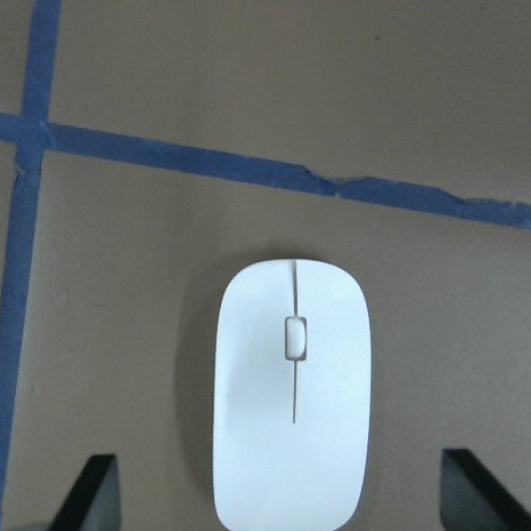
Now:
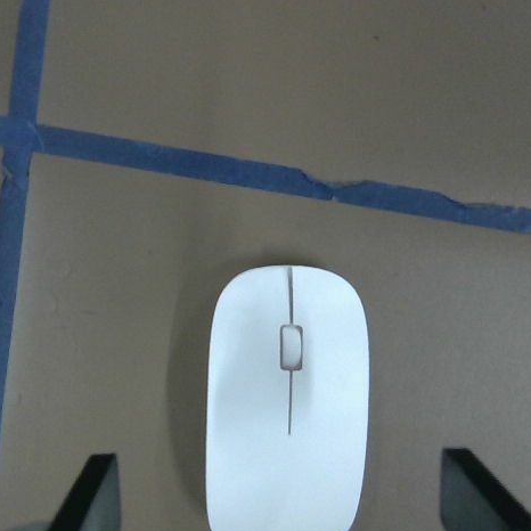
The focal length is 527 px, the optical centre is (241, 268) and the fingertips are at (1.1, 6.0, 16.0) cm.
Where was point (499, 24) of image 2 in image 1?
[496, 25]
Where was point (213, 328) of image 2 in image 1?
[220, 321]
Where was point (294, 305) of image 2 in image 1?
[298, 298]
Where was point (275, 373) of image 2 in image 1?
[280, 363]
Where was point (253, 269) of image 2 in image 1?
[258, 263]
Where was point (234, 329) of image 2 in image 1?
[240, 322]
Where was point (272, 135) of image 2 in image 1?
[277, 132]
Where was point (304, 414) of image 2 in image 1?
[308, 404]
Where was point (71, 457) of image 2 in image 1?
[81, 448]
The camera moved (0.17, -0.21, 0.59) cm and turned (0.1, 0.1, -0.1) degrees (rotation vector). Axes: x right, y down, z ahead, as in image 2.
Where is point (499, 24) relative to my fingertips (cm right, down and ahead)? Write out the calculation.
Match in image 1: (496, 25)
Lens distortion: small
With the camera's turn undone = (496, 25) rotated by (-0.1, -0.1, 0.1) degrees = (495, 27)
Parallax in x = 495 - 499 = -4 px, too small to triangulate
Estimated depth ~ 19.3 cm
Right of the camera = (x - centre x) * depth / focal length = (499 - 241) * 19.3 / 527 = 9.4 cm
Down from the camera = (y - centre y) * depth / focal length = (24 - 268) * 19.3 / 527 = -8.9 cm
Offset = (right, down, depth) - fingertips = (9.4, -8.9, 19.3) - (1.1, 6.0, 16.0) = (8.3, -14.9, 3.3) cm
If I closed now, would that point be between the fingertips? no
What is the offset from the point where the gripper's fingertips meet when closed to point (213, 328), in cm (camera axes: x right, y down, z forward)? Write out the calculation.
Match in image 1: (220, 321)
Lens distortion: small
With the camera's turn undone = (220, 321) rotated by (-0.1, -0.1, 0.1) degrees = (219, 322)
Parallax in x = 219 - 213 = 6 px, too small to triangulate
Estimated depth ~ 18.6 cm
Right of the camera = (x - centre x) * depth / focal length = (213 - 241) * 18.6 / 527 = -1.0 cm
Down from the camera = (y - centre y) * depth / focal length = (328 - 268) * 18.6 / 527 = 2.1 cm
Offset = (right, down, depth) - fingertips = (-1.0, 2.1, 18.6) - (1.1, 6.0, 16.0) = (-2.1, -3.9, 2.6) cm
If I closed now, would that point be between the fingertips? no
